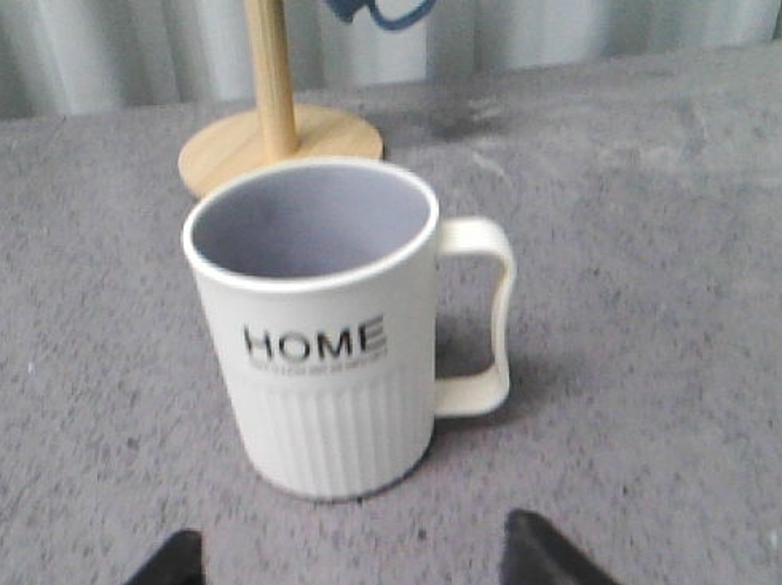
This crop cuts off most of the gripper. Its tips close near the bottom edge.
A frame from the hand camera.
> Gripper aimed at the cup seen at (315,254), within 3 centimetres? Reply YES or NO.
YES.
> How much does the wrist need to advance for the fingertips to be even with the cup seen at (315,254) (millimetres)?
Counting only the direction the gripper points, the cup seen at (315,254) is ahead of the jaw tips by 191 millimetres.
